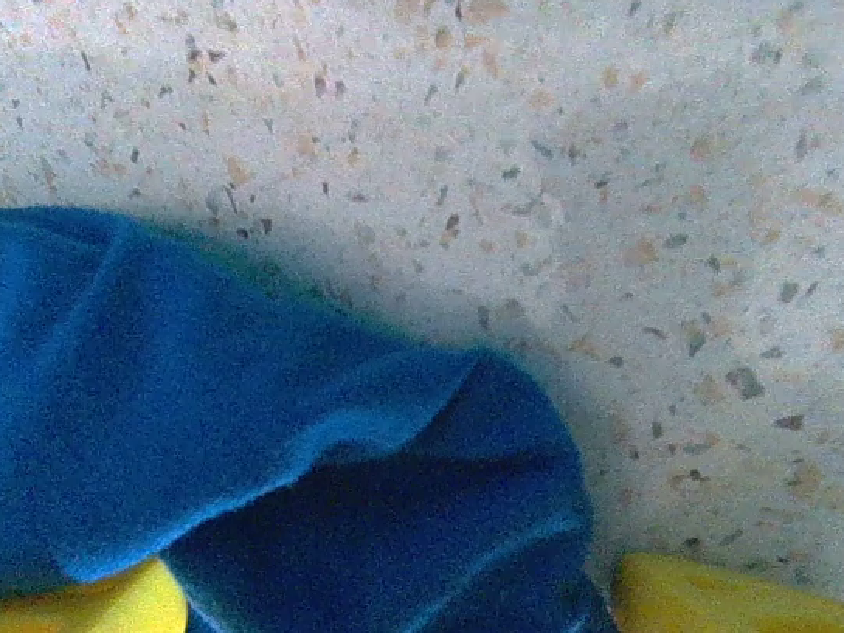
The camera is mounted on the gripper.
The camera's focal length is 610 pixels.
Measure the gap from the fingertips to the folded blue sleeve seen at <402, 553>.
0.013 metres
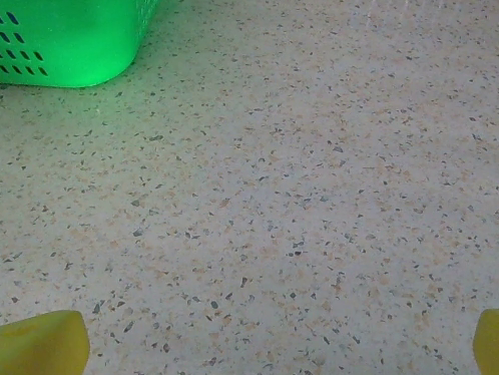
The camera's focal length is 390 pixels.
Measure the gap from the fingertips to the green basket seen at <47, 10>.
0.187 metres
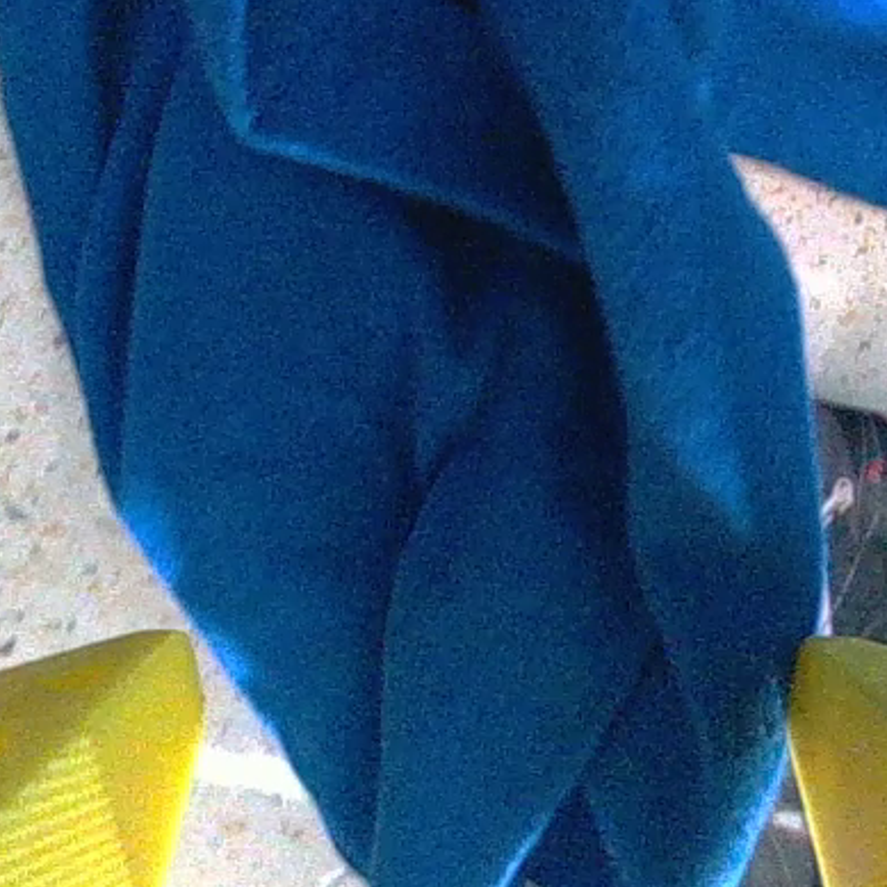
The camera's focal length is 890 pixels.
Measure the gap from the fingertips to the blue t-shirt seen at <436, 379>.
0.041 metres
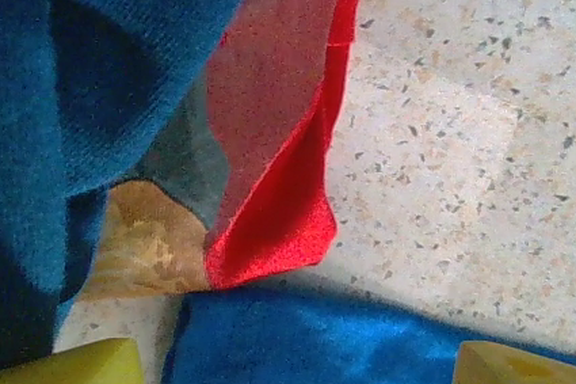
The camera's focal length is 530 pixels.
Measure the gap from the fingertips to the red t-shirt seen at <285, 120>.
0.045 metres
